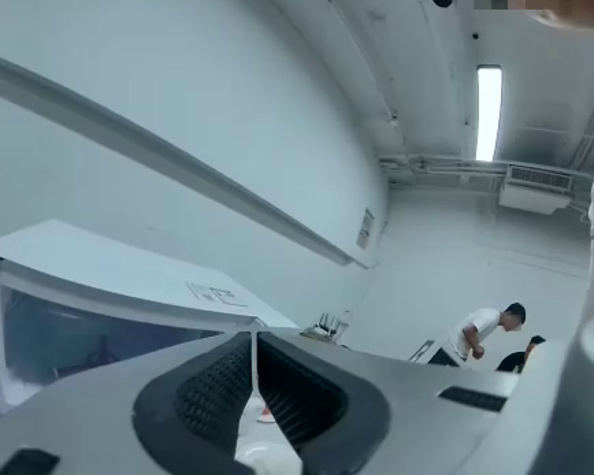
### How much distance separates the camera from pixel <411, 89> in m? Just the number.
1.98

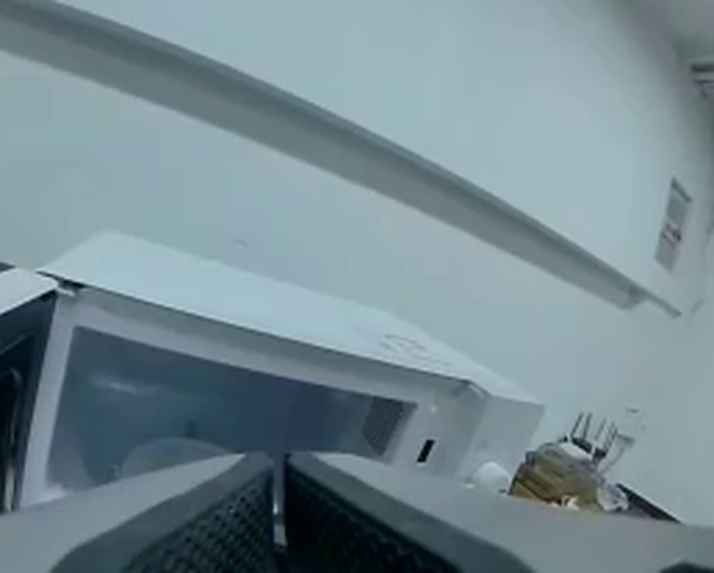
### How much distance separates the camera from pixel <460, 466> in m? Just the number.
0.36

